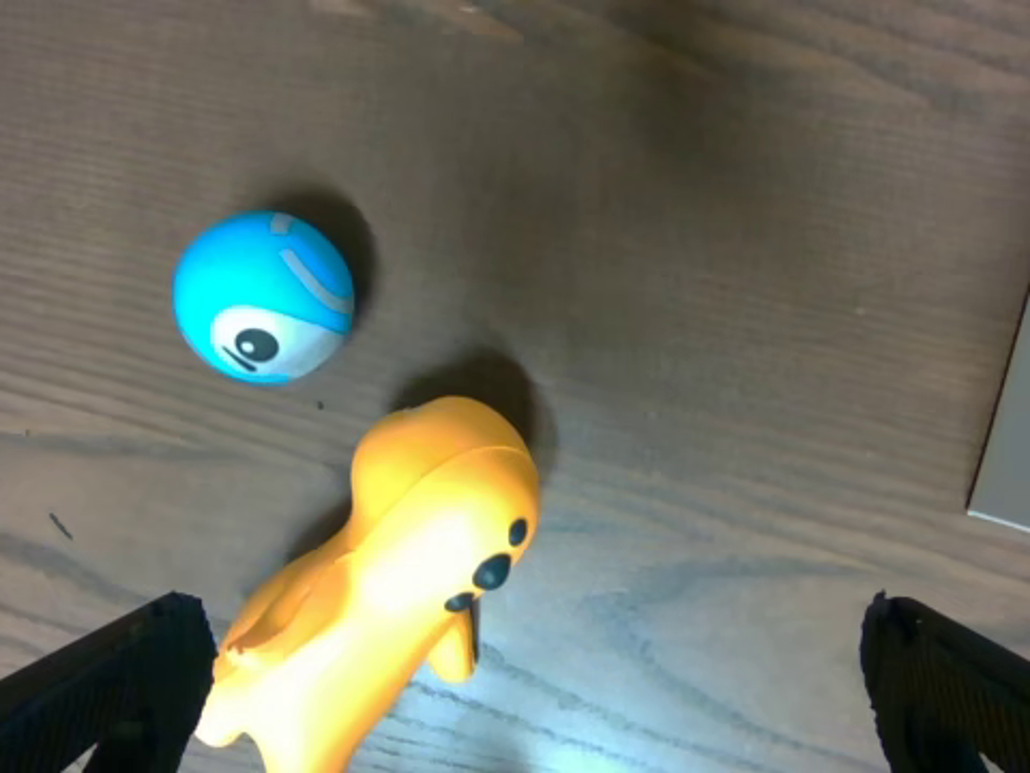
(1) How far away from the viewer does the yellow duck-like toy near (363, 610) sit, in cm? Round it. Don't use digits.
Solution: Twenty-one centimetres.
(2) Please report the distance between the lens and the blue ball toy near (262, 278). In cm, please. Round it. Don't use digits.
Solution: Twenty-two centimetres.
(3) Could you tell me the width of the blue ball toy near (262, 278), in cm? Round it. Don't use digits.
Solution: Six centimetres.
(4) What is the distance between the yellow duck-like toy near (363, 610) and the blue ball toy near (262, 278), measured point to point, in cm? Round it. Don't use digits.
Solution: Eleven centimetres.
